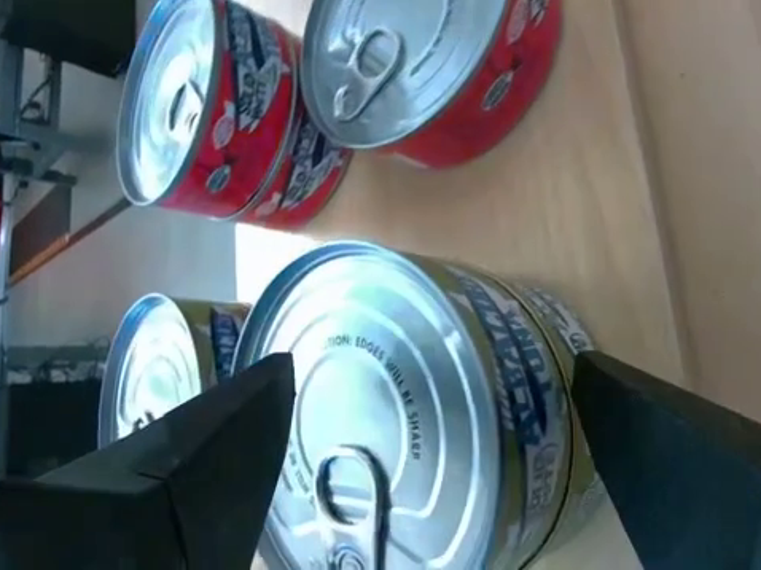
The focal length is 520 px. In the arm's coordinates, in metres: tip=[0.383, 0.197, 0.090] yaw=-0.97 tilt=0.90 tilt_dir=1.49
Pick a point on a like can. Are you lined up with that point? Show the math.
Like can: pixel (142, 379)
Where the gripper would land, going straight down: (441, 378)
Error right in the picture: about -0.119 m
Error up in the picture: about -0.001 m
Picture right, in the arm's axes = (cos(yaw), sin(yaw)) = (cos(-0.97), sin(-0.97)) = (0.565, -0.825)
Picture up, in the arm's axes = (-sin(yaw), cos(yaw)) = (0.825, 0.565)
Move = error right * picture right + error up * picture up = -0.119 * (0.565, -0.825) + (-0.001) * (0.825, 0.565) = (-0.068, 0.098) m
Target = tip + move = (0.383, 0.197) + (-0.068, 0.098) = (0.315, 0.295) m
Length of the move = sqrt((-0.068)^2 + 0.098^2) = 0.119 m
Lined up (within 0.02 m)? 0.119 >= 0.02, so no
